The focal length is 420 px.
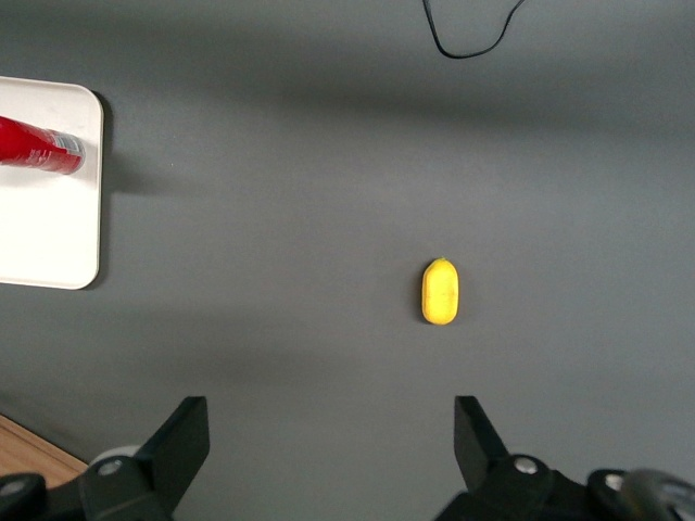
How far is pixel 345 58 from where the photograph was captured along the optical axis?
1.775 feet

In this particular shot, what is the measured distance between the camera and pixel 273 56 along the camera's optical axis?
538mm

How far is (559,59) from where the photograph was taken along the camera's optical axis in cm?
54.8

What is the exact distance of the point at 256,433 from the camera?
596mm

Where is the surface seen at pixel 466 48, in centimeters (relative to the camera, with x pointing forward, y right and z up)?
(54.3, 14.9, 27.8)

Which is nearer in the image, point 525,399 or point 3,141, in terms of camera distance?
point 3,141

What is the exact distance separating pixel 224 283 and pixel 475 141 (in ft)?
1.276

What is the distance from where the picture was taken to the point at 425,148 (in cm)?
55.7

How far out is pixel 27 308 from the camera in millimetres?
569

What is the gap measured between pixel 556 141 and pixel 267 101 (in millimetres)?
389

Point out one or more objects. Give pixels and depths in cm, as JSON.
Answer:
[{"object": "tray", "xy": [65, 233], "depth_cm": 55.8}, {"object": "bottle", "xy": [42, 149], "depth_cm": 47.1}]

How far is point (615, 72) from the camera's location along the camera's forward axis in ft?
1.810

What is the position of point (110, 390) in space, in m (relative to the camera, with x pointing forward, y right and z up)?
(0.584, -0.341, -0.182)

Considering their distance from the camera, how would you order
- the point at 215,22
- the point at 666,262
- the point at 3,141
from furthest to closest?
the point at 666,262, the point at 215,22, the point at 3,141

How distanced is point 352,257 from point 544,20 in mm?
401

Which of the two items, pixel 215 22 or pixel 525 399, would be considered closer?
pixel 215 22

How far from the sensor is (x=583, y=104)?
55.6 centimetres

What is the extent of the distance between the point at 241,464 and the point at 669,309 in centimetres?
65.2
